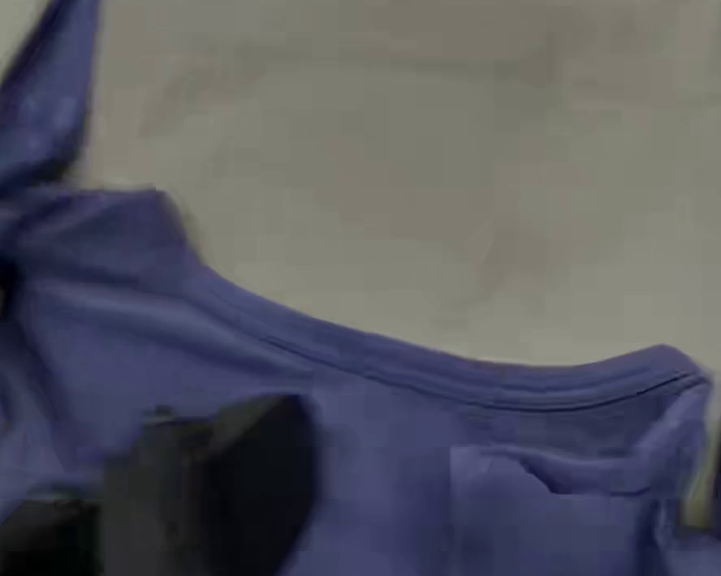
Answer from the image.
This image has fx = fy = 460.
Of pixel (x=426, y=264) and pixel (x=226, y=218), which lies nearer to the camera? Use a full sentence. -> Of pixel (x=426, y=264) and pixel (x=226, y=218), the camera is closer to pixel (x=426, y=264).
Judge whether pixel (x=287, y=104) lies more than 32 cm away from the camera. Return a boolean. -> False
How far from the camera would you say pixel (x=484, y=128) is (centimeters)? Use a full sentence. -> From the viewpoint of this photo, pixel (x=484, y=128) is 14.2 cm away.
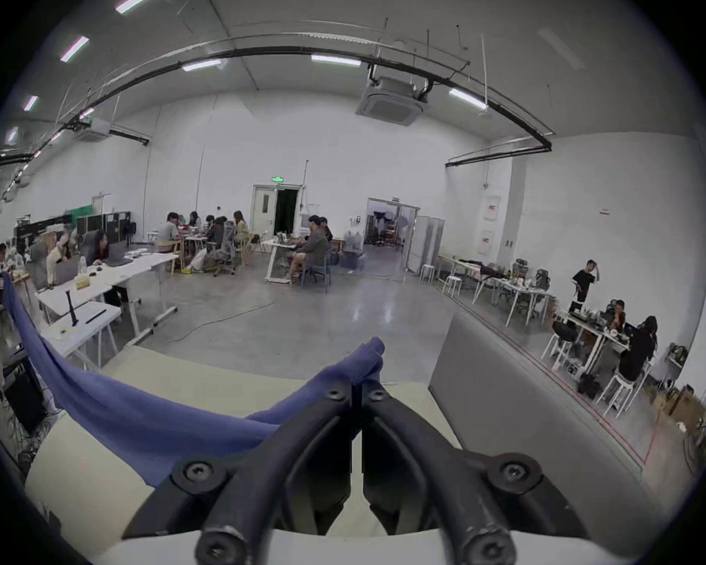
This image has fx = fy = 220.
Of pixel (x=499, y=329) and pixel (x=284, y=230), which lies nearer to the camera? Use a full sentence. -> Of pixel (x=499, y=329) and pixel (x=284, y=230), the camera is closer to pixel (x=499, y=329).
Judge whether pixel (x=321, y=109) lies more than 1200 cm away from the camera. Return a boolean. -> False
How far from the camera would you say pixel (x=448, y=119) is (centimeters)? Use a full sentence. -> From the viewpoint of this photo, pixel (x=448, y=119) is 556.6 cm away.
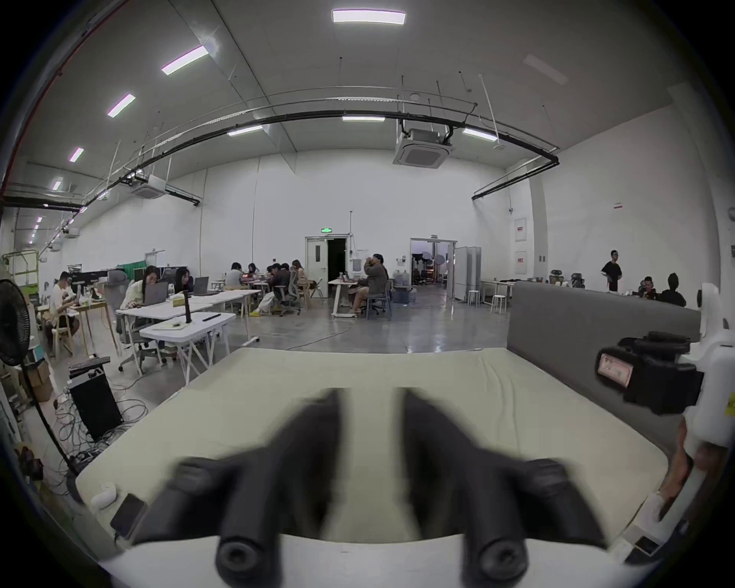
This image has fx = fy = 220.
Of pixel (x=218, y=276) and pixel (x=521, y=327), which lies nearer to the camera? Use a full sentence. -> Of pixel (x=218, y=276) and pixel (x=521, y=327), the camera is closer to pixel (x=521, y=327).
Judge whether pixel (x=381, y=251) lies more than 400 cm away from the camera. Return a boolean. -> True
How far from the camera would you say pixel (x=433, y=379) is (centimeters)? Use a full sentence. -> From the viewpoint of this photo, pixel (x=433, y=379) is 105.7 cm away.
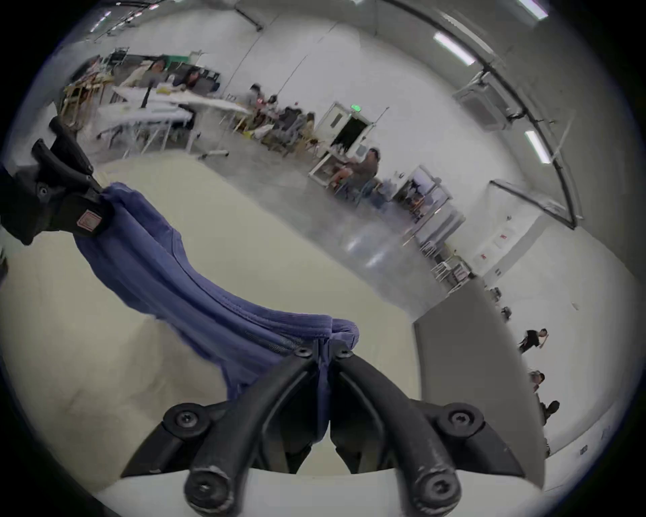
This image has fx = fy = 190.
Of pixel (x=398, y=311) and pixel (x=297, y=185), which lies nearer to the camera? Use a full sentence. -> Of pixel (x=398, y=311) and pixel (x=297, y=185), the camera is closer to pixel (x=398, y=311).
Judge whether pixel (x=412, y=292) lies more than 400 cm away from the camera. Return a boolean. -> False
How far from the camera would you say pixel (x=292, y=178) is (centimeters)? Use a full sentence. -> From the viewpoint of this photo, pixel (x=292, y=178) is 319.5 cm away.
